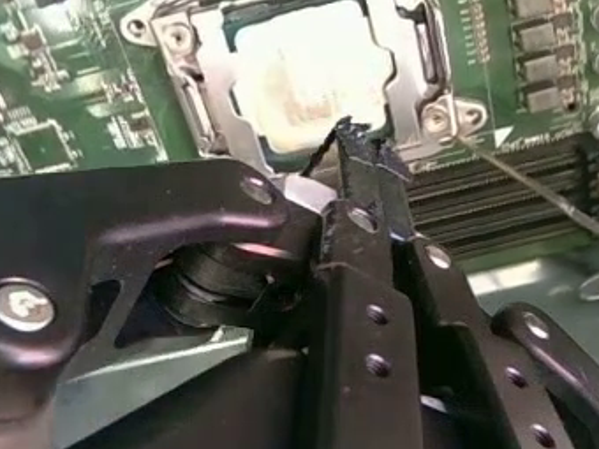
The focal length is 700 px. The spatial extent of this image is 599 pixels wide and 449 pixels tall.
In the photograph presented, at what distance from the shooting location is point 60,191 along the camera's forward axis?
89 millimetres

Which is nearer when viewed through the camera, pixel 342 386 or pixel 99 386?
pixel 342 386

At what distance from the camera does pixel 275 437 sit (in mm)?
74

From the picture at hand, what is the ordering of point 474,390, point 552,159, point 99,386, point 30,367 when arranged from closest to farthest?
point 30,367
point 474,390
point 552,159
point 99,386

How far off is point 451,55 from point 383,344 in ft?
0.488

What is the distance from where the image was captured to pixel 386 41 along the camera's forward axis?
205 millimetres

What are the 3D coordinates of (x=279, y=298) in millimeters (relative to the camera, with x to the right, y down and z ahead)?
(-3, 12, 115)

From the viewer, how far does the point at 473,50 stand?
0.214 meters

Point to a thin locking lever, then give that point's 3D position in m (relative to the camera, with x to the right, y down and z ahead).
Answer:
[543, 192], at (0.084, -0.011, 0.239)

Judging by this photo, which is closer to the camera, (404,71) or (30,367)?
(30,367)

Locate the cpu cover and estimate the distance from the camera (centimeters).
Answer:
(428, 71), 21.2 centimeters

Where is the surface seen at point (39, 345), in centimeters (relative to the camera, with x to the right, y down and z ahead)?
(-2.5, 1.2, 6.7)

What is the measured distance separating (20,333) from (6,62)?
17.3 cm

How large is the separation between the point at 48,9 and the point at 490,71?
0.136 meters

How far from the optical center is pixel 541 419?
0.284 feet

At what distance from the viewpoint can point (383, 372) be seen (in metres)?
0.084

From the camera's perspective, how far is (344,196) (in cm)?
13.7

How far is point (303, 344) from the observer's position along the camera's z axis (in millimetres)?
93

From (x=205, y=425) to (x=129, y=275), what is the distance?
0.029 meters
